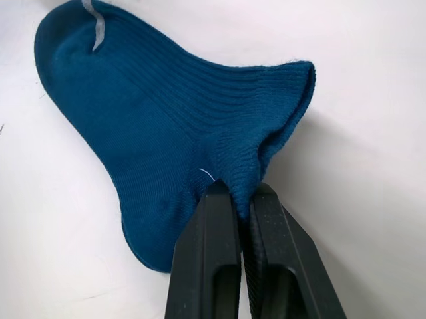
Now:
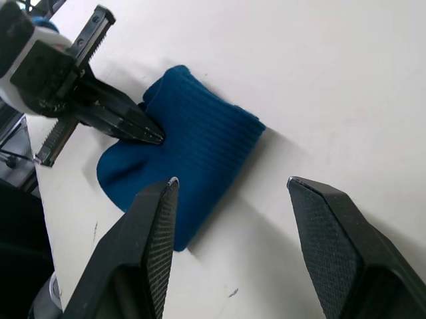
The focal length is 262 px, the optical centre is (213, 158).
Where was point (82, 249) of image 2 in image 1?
out of view
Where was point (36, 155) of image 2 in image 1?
out of view
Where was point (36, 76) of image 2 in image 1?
out of view
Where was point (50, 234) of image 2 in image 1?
out of view
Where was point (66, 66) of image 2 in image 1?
out of view
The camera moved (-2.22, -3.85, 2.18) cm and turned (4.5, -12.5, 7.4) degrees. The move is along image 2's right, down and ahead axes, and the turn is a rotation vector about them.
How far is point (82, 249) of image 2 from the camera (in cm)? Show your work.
Same point in image 1: out of view, so can't triangulate
Depth by eye ≈ 18.7 cm
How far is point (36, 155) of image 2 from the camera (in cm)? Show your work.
Same point in image 1: out of view, so can't triangulate
Depth by eye ≈ 20.6 cm
